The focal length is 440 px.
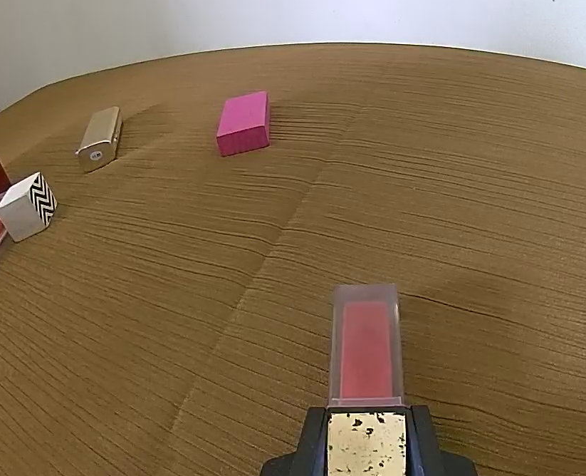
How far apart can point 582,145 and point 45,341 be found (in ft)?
0.953

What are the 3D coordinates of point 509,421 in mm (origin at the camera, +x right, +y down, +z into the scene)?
(60, 51, 105)

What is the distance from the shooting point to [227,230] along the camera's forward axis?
201 millimetres

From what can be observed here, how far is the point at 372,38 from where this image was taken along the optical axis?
16.21 inches

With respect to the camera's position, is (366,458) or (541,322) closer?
(366,458)

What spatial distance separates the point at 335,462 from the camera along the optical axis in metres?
0.092

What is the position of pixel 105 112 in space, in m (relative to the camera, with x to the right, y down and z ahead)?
(-0.162, -0.111, 0.341)

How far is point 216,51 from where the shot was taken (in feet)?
1.582

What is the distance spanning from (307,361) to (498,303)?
2.67 inches

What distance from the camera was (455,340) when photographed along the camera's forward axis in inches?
5.12

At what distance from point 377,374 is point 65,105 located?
553 mm

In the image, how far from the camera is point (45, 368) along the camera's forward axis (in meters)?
0.163

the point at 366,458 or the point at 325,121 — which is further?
the point at 325,121

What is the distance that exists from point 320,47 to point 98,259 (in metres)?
0.298

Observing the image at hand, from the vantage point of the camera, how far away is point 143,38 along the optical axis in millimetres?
550

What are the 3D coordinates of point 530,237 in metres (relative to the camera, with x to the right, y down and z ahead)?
(0.094, -0.003, 0.156)

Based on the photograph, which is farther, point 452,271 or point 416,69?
point 416,69

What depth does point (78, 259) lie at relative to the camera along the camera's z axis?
217 mm

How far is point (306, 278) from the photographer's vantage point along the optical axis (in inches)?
6.51

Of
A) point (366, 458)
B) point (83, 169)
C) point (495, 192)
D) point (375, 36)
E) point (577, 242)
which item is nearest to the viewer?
point (366, 458)

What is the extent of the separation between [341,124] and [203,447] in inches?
7.78

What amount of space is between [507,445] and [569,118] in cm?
21.5

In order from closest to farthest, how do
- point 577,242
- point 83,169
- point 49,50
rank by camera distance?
point 577,242, point 83,169, point 49,50
